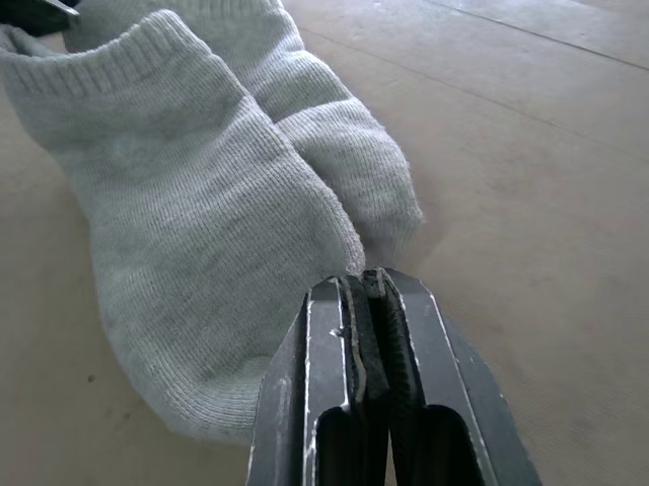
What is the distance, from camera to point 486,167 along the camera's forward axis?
144 mm

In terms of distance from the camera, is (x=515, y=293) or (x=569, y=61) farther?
(x=569, y=61)

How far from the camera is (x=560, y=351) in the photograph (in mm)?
110

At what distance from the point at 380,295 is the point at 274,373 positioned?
2.7 centimetres

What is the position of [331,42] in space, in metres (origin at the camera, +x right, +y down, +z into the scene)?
(0.003, -0.098, 0.193)

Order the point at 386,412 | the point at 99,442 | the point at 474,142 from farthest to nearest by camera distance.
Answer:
the point at 474,142 > the point at 99,442 > the point at 386,412

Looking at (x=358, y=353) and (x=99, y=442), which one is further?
(x=99, y=442)

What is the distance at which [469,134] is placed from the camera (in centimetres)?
15.3

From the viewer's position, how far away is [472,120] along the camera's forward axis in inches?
6.15

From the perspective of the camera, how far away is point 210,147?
0.437 feet

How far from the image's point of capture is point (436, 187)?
0.465 feet

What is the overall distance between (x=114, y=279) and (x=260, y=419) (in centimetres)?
8.2

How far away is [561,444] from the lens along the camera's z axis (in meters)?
0.100

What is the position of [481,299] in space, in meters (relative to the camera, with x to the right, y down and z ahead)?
(0.047, 0.017, 0.120)

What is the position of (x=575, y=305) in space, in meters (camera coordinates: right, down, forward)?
(0.073, 0.019, 0.115)

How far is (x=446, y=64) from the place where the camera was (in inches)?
6.84

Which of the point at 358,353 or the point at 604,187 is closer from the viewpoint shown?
the point at 358,353

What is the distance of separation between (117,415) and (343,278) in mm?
85

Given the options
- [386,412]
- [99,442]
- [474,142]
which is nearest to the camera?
[386,412]

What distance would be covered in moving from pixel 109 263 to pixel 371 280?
8.5 cm

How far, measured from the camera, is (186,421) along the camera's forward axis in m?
0.096

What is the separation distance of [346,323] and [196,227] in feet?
0.212

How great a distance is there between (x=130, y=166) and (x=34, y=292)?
62 mm
